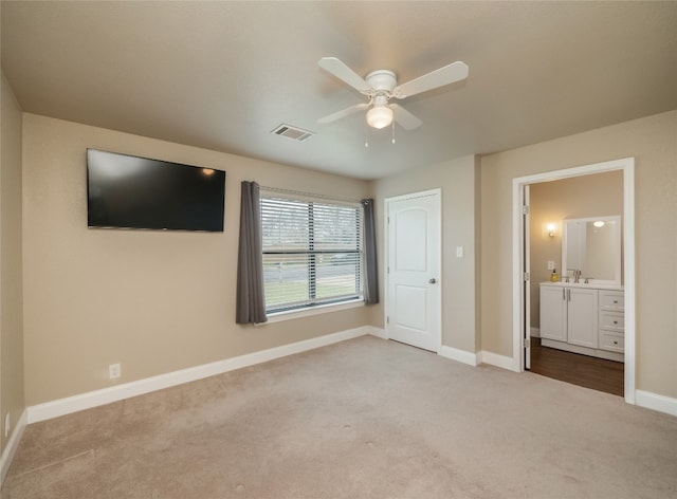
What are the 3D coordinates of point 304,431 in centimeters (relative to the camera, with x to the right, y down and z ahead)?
(-25, 134, 232)

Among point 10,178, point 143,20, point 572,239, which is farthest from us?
point 572,239

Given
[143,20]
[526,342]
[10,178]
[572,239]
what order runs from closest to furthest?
[143,20] → [10,178] → [526,342] → [572,239]

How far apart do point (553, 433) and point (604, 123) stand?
2599 mm

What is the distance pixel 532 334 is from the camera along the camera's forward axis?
480cm

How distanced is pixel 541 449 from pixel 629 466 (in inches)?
18.4

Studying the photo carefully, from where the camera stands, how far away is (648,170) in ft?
8.70

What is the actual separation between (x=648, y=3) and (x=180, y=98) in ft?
8.78

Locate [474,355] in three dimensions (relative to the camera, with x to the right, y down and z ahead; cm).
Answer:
(157, 123, 364)

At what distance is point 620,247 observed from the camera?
4023mm

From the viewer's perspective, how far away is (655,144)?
2.62m

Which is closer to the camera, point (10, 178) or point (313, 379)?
point (10, 178)

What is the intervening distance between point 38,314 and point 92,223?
0.82 meters

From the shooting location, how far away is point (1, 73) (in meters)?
1.90

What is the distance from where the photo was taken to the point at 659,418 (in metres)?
2.47

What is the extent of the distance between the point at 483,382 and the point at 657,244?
1892 millimetres

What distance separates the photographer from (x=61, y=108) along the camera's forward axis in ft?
7.90

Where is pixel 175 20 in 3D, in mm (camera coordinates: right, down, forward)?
(-787, -1103, 1518)

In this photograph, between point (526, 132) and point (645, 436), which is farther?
point (526, 132)

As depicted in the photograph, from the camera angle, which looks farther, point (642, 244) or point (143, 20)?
point (642, 244)

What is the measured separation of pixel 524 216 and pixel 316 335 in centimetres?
293

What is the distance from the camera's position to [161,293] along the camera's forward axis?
311 cm

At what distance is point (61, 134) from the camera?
2.62 metres
